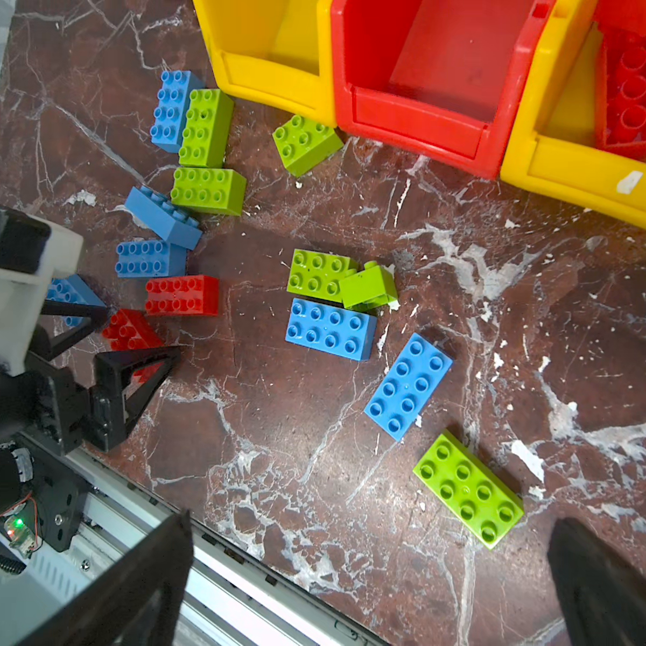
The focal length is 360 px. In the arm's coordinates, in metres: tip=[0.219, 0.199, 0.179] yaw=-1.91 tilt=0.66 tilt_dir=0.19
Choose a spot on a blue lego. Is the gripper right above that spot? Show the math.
Blue lego: pixel (420, 369)
Spot straight below the gripper: (451, 424)
Offset right in the picture ≈ -0.018 m
Offset up in the picture ≈ 0.035 m
Picture right, in the arm's axes = (cos(yaw), sin(yaw)) = (cos(-1.91), sin(-1.91)) = (-0.333, -0.943)
Picture up, in the arm's axes = (-sin(yaw), cos(yaw)) = (0.943, -0.333)
Move = offset right · picture right + offset up · picture up = -0.018 · (-0.333, -0.943) + 0.035 · (0.943, -0.333) = (0.039, 0.005) m
Target = tip + move = (0.219, 0.199) + (0.039, 0.005) = (0.258, 0.204) m
Distance to move = √(0.039² + 0.005²) = 0.039 m
Lined up (within 0.02 m)? 0.039 ≥ 0.02, so no
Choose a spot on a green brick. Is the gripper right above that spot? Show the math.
Green brick: pixel (456, 476)
Spot straight below the gripper: (451, 424)
Offset right in the picture ≈ 0.005 m
Offset up in the picture ≈ -0.027 m
Picture right, in the arm's axes = (cos(yaw), sin(yaw)) = (cos(-1.91), sin(-1.91)) = (-0.333, -0.943)
Picture up, in the arm's axes = (-sin(yaw), cos(yaw)) = (0.943, -0.333)
Move = offset right · picture right + offset up · picture up = 0.005 · (-0.333, -0.943) + (-0.027) · (0.943, -0.333) = (-0.027, 0.004) m
Target = tip + move = (0.219, 0.199) + (-0.027, 0.004) = (0.192, 0.203) m
Distance to move = √((-0.027)² + 0.004²) = 0.027 m
Lined up (within 0.02 m)? 0.027 ≥ 0.02, so no
